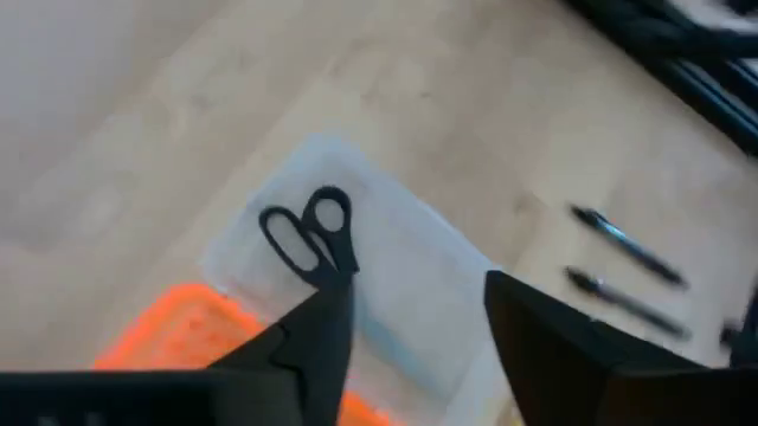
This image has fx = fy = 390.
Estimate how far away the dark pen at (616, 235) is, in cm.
38.7
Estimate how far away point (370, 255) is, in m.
0.305
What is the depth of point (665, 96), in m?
0.411
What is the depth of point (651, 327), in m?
0.349
